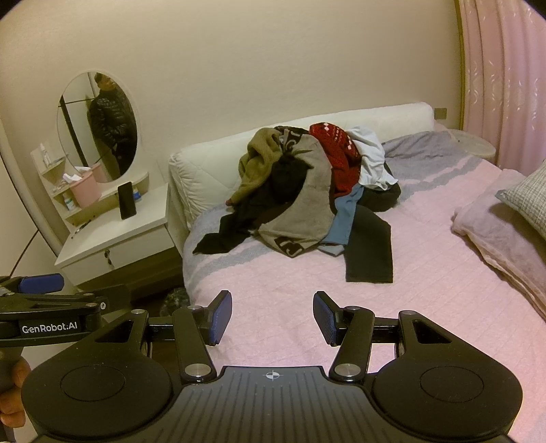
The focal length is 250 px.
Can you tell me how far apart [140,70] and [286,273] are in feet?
3.06

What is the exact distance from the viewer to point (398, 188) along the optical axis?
0.83m

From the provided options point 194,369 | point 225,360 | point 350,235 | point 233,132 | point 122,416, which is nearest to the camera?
point 122,416

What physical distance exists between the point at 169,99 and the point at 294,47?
0.59 m

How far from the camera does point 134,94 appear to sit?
0.78 metres

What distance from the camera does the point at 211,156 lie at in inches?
37.37

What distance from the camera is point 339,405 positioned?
4.4 centimetres

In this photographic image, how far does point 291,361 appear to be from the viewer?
0.50 meters

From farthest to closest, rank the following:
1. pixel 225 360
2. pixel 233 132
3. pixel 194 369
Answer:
pixel 233 132, pixel 225 360, pixel 194 369

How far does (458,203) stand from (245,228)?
0.85 m

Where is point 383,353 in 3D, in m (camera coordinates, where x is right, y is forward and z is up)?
(0.260, 0.482, -0.269)

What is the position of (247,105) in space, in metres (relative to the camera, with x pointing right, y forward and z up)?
(-0.091, 0.991, 0.562)

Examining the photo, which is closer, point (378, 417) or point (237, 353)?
point (378, 417)

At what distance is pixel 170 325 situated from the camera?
0.273 ft

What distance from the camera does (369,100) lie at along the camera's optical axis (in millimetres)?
1169

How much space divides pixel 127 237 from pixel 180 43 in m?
0.81

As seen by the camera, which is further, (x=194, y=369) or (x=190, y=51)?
(x=190, y=51)

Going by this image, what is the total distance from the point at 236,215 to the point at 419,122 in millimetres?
1238

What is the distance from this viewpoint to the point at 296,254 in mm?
729

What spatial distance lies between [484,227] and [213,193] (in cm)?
102.0

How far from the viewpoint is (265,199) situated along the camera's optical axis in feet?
2.58

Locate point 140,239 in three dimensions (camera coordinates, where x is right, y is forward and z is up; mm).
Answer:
(-516, 923, -19)

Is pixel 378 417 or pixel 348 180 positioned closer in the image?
pixel 378 417
